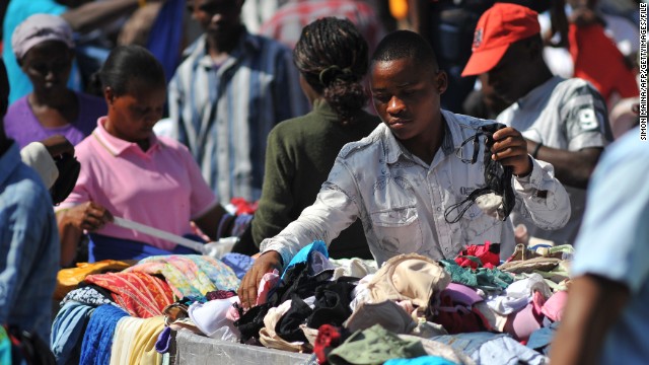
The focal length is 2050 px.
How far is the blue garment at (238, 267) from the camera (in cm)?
978.8
